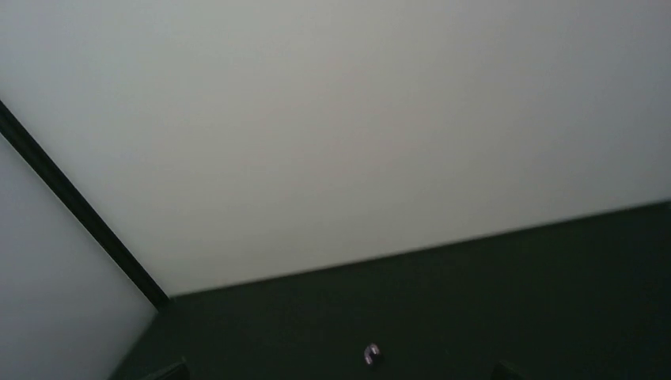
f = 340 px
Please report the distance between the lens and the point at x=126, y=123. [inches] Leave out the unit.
26.5

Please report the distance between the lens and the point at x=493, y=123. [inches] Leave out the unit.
21.2

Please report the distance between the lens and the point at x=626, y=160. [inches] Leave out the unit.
20.8

